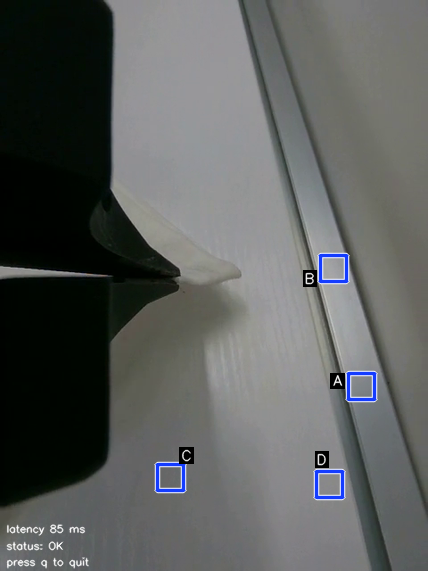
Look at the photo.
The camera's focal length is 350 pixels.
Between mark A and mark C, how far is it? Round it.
9cm or so.
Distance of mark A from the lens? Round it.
Mark A sits about 16cm away.
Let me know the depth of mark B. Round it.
The depth is 18cm.
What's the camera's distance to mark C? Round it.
Mark C sits about 14cm away.
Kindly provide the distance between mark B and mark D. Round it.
Straight line: 10cm.
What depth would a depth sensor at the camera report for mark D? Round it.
Close to 14cm.
